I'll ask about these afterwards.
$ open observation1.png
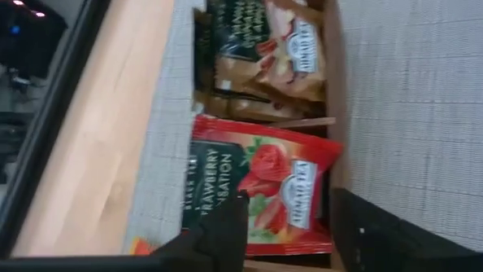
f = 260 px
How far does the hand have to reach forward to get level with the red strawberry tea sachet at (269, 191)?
1.4 cm.

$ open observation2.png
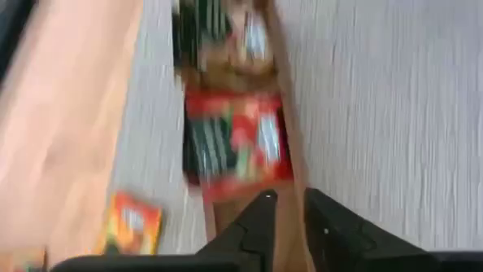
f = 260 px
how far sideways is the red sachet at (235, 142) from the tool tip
Left by 2.9 cm.

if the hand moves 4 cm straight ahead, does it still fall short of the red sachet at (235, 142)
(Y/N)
Y.

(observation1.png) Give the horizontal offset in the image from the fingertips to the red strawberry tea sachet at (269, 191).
Left by 0.7 cm.

